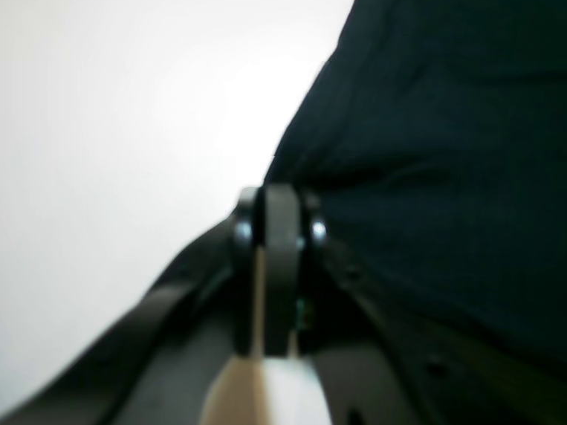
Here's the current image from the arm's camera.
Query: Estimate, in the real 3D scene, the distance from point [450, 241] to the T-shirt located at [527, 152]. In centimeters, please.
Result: The segment joining point [450, 241] and the T-shirt located at [527, 152] has a length of 5 centimeters.
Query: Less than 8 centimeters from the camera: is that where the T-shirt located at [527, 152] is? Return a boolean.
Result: false
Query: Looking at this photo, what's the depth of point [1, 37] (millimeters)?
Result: In this image, the depth of point [1, 37] is roughly 211 millimeters.
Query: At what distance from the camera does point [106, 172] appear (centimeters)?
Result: From the viewpoint of this photo, point [106, 172] is 19 centimeters away.
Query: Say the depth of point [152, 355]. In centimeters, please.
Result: Looking through the camera, point [152, 355] is about 6 centimeters away.
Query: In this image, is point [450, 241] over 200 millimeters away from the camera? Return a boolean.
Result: false
